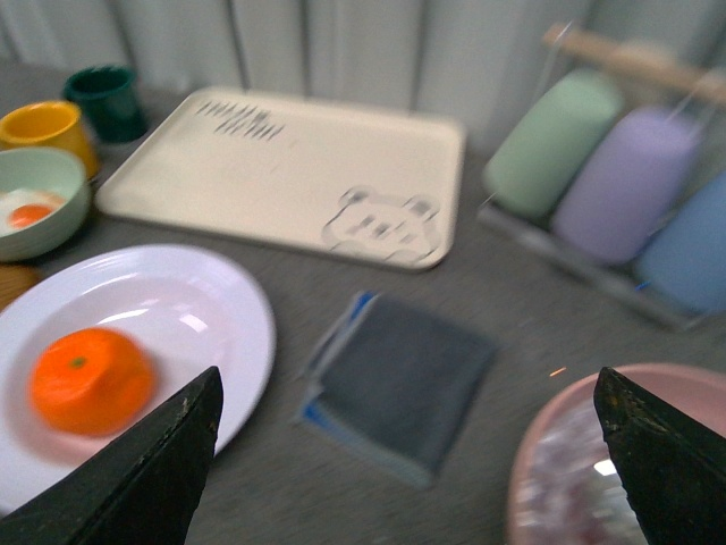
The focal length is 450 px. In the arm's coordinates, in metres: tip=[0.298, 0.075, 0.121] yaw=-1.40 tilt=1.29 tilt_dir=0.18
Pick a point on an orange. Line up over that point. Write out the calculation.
Orange: at (92, 379)
Spot straight below the gripper: below the picture
Offset right in the picture ≈ -0.184 m
Offset up in the picture ≈ 0.097 m
Picture right, in the arm's axes = (cos(yaw), sin(yaw)) = (cos(-1.40), sin(-1.40)) = (0.170, -0.985)
Picture up, in the arm's axes = (-sin(yaw), cos(yaw)) = (0.985, 0.170)
Move = offset right × picture right + offset up × picture up = -0.184 × (0.170, -0.985) + 0.097 × (0.985, 0.170) = (0.064, 0.198) m
New position = tip + move = (0.298, 0.075) + (0.064, 0.198) = (0.362, 0.273) m
Length of the move = √(0.064² + 0.198²) = 0.208 m
Lined up before moving (within 0.02 m)? 0.208 ≥ 0.02, so no
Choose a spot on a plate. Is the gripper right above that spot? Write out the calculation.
Plate: at (195, 309)
Spot straight below the gripper: below the picture
Offset right in the picture ≈ -0.155 m
Offset up in the picture ≈ 0.194 m
Picture right, in the arm's axes = (cos(yaw), sin(yaw)) = (cos(-1.40), sin(-1.40)) = (0.170, -0.985)
Picture up, in the arm's axes = (-sin(yaw), cos(yaw)) = (0.985, 0.170)
Move = offset right × picture right + offset up × picture up = -0.155 × (0.170, -0.985) + 0.194 × (0.985, 0.170) = (0.165, 0.186) m
New position = tip + move = (0.298, 0.075) + (0.165, 0.186) = (0.463, 0.261) m
Length of the move = √(0.165² + 0.186²) = 0.249 m
Lined up (within 0.02 m)? 0.249 ≥ 0.02, so no
